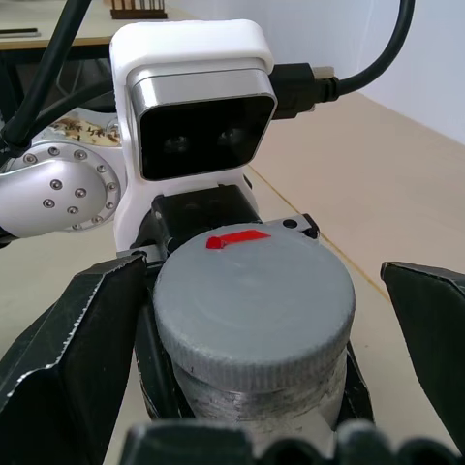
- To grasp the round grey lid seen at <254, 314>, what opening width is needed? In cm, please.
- Maybe 4.2 centimeters.
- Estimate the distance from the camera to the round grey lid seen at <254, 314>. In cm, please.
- About 7.8 centimeters from the camera.
